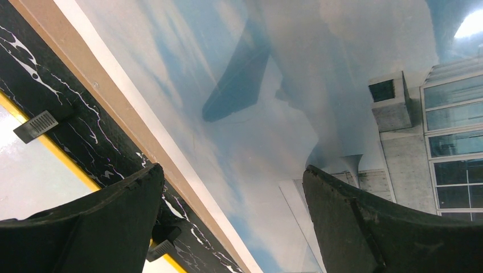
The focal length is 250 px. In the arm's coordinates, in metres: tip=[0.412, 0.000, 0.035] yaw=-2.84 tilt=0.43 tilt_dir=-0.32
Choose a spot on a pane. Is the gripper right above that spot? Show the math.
Pane: pixel (451, 194)
Where the gripper would land: (242, 152)
Gap right in the image ≈ 0.115 m
Gap up in the image ≈ 0.005 m (measured in the arm's xy plane; from this camera angle, the point appears below the landing spot)
Image right, in the arm's axes = (cos(yaw), sin(yaw)) = (cos(-2.84), sin(-2.84)) = (-0.955, -0.297)
Image up, in the arm's axes = (-sin(yaw), cos(yaw)) = (0.297, -0.955)
Move = gap right × image right + gap up × image up = 0.115 × (-0.955, -0.297) + 0.005 × (0.297, -0.955) = (-0.108, -0.039) m
New position = tip + move = (0.412, 0.000) + (-0.108, -0.039) = (0.304, -0.039) m
Distance to move = √((-0.108)² + (-0.039)²) = 0.115 m
Lined up (within 0.02 m)? 0.115 ≥ 0.02, so no
